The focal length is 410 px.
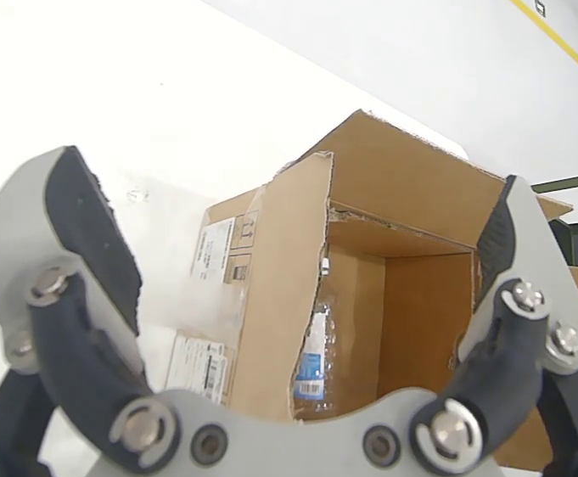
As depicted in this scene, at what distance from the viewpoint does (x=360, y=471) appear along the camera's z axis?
0.206ft

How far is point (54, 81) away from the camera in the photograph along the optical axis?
0.410m

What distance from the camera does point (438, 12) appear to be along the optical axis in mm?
1801

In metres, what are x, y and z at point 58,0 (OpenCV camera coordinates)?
(-0.261, -0.263, 0.411)

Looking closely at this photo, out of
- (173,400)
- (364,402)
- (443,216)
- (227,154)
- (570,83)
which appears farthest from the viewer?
(570,83)

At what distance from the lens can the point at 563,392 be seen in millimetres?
81

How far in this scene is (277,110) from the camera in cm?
55.7

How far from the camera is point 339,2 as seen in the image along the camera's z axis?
4.769 feet

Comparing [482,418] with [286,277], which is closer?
[482,418]

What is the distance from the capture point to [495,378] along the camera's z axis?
7.4cm

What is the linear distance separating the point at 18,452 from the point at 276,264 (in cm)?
20.3

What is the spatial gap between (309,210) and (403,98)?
153.8 centimetres

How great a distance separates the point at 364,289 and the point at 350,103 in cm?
29.0

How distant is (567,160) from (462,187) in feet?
8.292

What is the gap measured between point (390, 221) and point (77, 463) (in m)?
0.383

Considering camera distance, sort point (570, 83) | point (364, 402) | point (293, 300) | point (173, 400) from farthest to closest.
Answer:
1. point (570, 83)
2. point (364, 402)
3. point (293, 300)
4. point (173, 400)

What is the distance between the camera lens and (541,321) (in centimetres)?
8.1

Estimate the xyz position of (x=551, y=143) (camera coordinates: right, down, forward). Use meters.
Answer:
(1.543, -0.544, 2.252)

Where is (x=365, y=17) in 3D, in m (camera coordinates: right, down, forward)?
(0.316, -0.903, 1.530)

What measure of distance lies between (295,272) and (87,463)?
0.324 metres

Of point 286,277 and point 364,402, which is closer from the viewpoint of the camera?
point 286,277

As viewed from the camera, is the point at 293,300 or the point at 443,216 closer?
the point at 293,300

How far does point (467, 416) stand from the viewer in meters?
0.066
